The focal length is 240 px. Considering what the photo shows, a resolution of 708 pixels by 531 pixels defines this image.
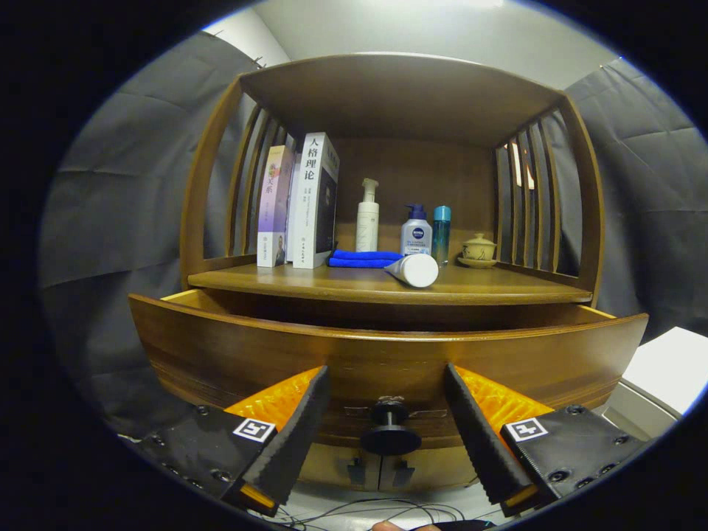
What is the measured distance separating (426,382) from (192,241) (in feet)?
1.055

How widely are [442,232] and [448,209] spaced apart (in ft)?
0.189

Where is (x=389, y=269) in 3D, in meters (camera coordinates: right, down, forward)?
(0.051, 0.007, 0.352)

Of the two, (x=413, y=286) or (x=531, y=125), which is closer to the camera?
(x=413, y=286)

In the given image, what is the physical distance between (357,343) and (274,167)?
0.361 metres

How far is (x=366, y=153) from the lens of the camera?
1.826ft

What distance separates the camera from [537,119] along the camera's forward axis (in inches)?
11.30

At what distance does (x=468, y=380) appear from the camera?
4.27 inches

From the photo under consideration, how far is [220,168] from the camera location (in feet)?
2.231

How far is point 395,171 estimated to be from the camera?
553 millimetres

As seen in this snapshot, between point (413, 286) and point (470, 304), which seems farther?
point (413, 286)

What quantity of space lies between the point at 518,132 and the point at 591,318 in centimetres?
47.6

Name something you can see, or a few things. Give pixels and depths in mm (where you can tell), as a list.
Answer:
- dark knob [390, 428]
- white tube [414, 269]: 241 mm
- lidded cup [478, 249]: 445 mm
- folded blue cloth [364, 257]: 413 mm
- drawer [386, 354]: 135 mm

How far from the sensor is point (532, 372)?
0.122m

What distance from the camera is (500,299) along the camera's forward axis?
0.220 m

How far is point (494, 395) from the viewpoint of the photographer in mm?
87

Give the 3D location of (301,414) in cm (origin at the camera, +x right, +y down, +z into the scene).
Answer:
(-2.7, 7.5, 8.7)

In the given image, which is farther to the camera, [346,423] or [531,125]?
[531,125]
